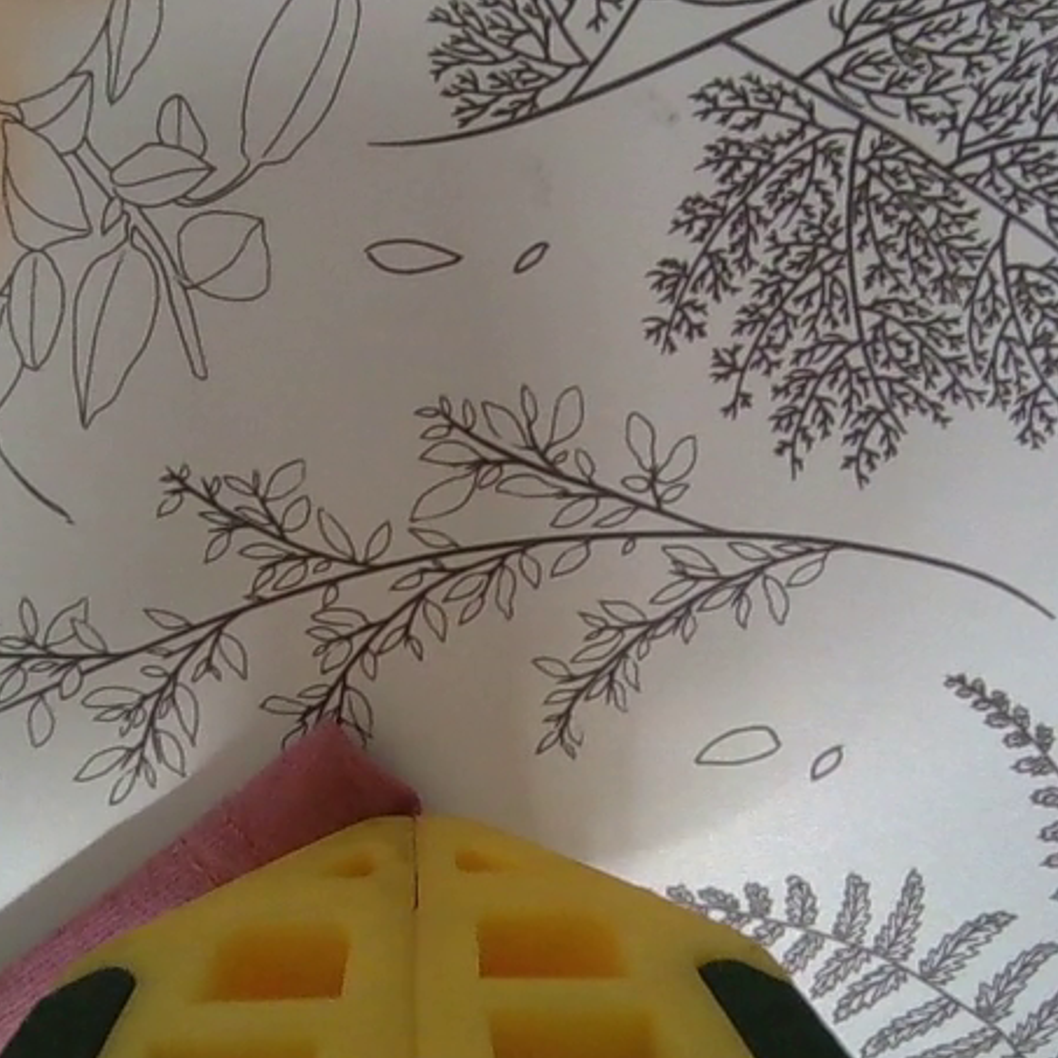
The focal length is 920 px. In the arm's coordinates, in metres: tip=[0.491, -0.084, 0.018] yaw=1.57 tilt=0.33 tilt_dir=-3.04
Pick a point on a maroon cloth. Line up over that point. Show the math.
Maroon cloth: pixel (325, 788)
Going straight down, the gripper lands at: (413, 850)
Offset right in the image ≈ -0.009 m
Offset up in the image ≈ 0.008 m
Image right, in the arm's axes = (cos(yaw), sin(yaw)) = (cos(1.57), sin(1.57)) = (0.001, 1.000)
Image up, in the arm's axes = (-sin(yaw), cos(yaw)) = (-1.000, 0.001)
Move = offset right · image right + offset up · image up = -0.009 · (0.001, 1.000) + 0.008 · (-1.000, 0.001) = (-0.008, -0.009) m
Target = tip + move = (0.491, -0.084) + (-0.008, -0.009) = (0.483, -0.093) m
Distance to move = √((-0.008)² + (-0.009)²) = 0.012 m
Lined up before moving (within 0.02 m)? 0.012 < 0.02, so yes
